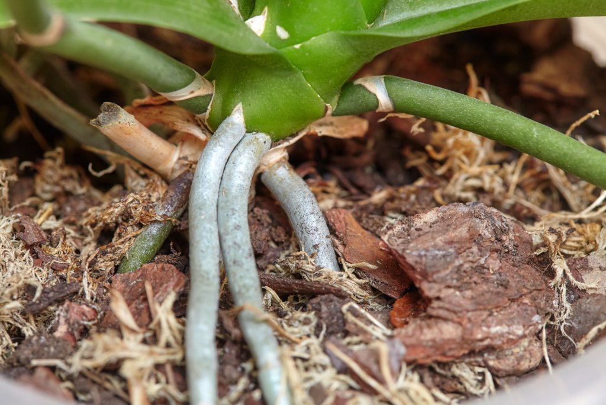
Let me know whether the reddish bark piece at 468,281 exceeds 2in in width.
Nope.

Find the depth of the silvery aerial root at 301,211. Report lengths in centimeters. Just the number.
16.3

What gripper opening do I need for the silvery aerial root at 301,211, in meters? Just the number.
0.006

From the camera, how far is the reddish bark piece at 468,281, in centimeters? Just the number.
14.6

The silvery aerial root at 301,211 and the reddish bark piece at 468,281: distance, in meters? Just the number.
0.036

